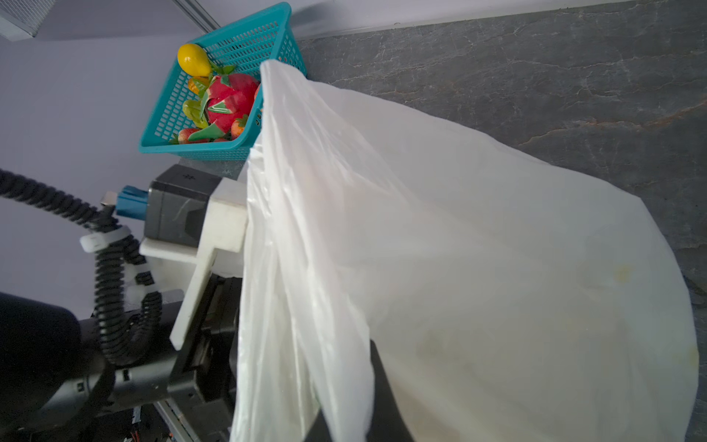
Query: The spot at column 197, row 177 vs the spot at column 245, row 87: is the first one nearer the camera? (yes/no)
Result: Yes.
Query: Can you estimate how far the spot at column 588, row 169 is from the spot at column 168, row 200?
Result: 36.2 cm.
Query: Depth to the spot at column 224, row 109, please.
Result: 46.8 cm.
